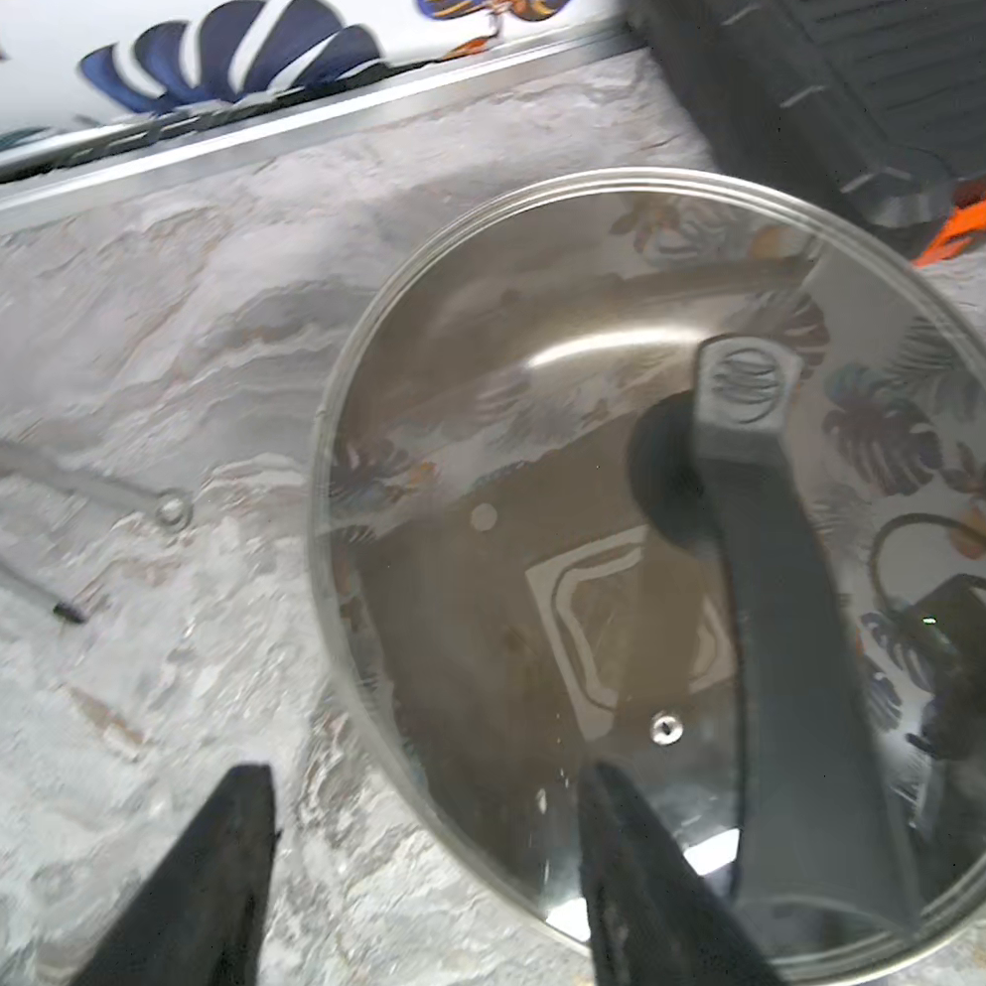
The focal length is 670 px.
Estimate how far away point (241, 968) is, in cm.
8.3
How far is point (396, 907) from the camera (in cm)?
29.3
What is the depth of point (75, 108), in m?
0.456
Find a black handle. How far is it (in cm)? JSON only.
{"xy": [823, 836], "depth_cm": 15.3}
